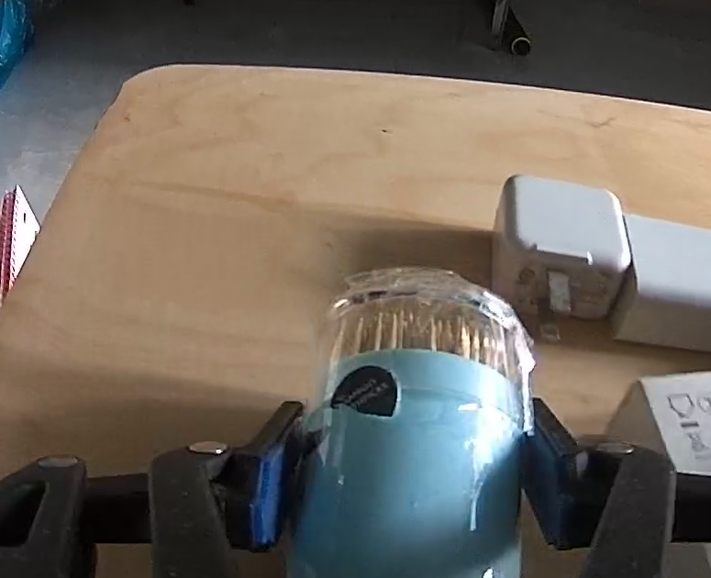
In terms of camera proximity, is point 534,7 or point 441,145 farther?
point 534,7

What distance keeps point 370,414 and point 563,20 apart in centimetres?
123.4

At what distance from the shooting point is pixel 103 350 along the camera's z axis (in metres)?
0.177

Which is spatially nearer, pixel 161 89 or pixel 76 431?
pixel 76 431

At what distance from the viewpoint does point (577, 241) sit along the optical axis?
188 millimetres

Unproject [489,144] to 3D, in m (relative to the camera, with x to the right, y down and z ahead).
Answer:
(0.052, -0.057, 0.264)

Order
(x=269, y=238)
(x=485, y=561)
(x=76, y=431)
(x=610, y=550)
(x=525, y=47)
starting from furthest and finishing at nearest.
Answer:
(x=525, y=47) > (x=269, y=238) > (x=76, y=431) > (x=485, y=561) > (x=610, y=550)

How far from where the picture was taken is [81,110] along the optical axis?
883mm

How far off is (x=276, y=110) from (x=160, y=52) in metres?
0.833

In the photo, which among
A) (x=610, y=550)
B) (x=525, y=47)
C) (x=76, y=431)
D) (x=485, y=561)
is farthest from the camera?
(x=525, y=47)

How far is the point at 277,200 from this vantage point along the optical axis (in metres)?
0.228

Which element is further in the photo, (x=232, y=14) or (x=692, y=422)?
(x=232, y=14)

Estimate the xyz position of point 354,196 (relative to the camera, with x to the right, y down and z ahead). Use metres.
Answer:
(0.000, -0.031, 0.231)

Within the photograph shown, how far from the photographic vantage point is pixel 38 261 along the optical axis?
7.87 inches

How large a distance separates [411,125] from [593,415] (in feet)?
0.465

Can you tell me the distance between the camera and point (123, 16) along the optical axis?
1.078 meters

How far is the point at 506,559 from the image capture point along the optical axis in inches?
4.52

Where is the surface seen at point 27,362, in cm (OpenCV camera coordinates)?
(-8.9, 2.0, 17.2)

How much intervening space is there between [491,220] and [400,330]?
0.342 ft

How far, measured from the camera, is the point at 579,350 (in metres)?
0.189

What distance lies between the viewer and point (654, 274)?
0.598 feet

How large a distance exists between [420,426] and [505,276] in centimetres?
8.7

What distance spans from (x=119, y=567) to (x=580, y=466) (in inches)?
3.83
